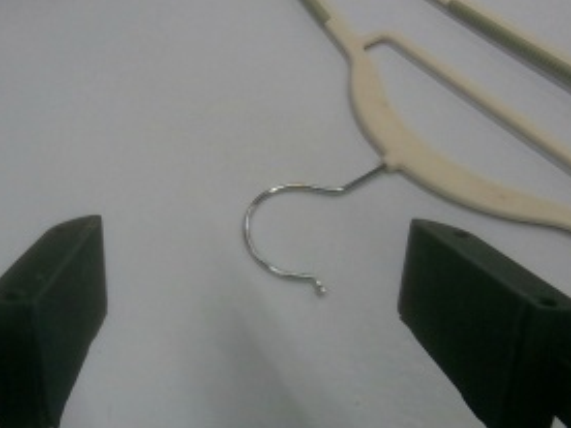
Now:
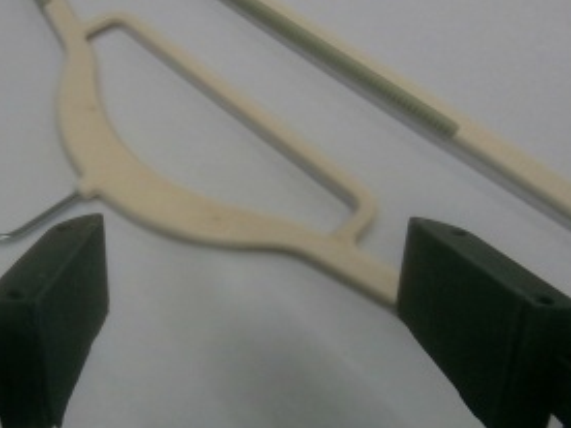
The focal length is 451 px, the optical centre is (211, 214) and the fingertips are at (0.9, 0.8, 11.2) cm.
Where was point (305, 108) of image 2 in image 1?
[559, 121]
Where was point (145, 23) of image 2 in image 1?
[410, 42]
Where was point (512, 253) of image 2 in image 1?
out of view
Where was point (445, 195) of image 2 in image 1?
out of view
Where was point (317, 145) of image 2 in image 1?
out of view
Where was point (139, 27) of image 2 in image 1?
[405, 44]
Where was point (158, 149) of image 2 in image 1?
[439, 141]
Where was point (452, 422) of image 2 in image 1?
out of view
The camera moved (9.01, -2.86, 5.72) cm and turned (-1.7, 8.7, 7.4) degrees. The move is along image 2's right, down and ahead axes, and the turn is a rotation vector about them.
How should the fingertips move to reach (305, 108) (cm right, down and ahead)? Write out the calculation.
Match in image 1: (559, 121)
Lens distortion: small
Corrected for the turn = (559, 121) rotated by (1.7, -8.7, -7.4) degrees = (449, 80)
Disparity in x = 449 − 305 = 144 px
Pixels from centre = 449 − 211 = 238 px
Depth = (focal length × move right − pixels from centre × move ahead) ÷ disparity = (451 × 9.01 − 238 × 5.72) ÷ 144 = (4063.51 − 1361.36) ÷ 144 = 2702.15 ÷ 144 = 18.8 cm
Right of the camera = (x − centre x) × depth ÷ focal length = (305 − 211) × 18.8 ÷ 451 = 3.9 cm
Down from the camera = (y − centre y) × depth ÷ focal length = (108 − 214) × 18.8 ÷ 451 = -4.4 cm
From the fingertips = (right, down, depth) − fingertips = (3.9, -4.4, 18.8) − (0.9, 0.8, 11.2) = (3.0, -5.2, 7.6) cm
Between the fingers? no
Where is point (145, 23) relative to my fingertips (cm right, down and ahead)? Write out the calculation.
Match in image 1: (410, 42)
Lens distortion: small
Corrected for the turn = (410, 42) rotated by (1.7, -8.7, -7.4) degrees = (312, 16)
Disparity in x = 312 − 145 = 167 px
Pixels from centre = 312 − 211 = 101 px
Depth = (focal length × move right − pixels from centre × move ahead) ÷ disparity = (451 × 9.01 − 101 × 5.72) ÷ 167 = (4063.51 − 577.72) ÷ 167 = 3485.79 ÷ 167 = 20.9 cm
Right of the camera = (x − centre x) × depth ÷ focal length = (145 − 211) × 20.9 ÷ 451 = -3.1 cm
Down from the camera = (y − centre y) × depth ÷ focal length = (23 − 214) × 20.9 ÷ 451 = -8.9 cm
From the fingertips = (right, down, depth) − fingertips = (-3.1, -8.9, 20.9) − (0.9, 0.8, 11.2) = (-4.0, -9.7, 9.7) cm
Between the fingers? no
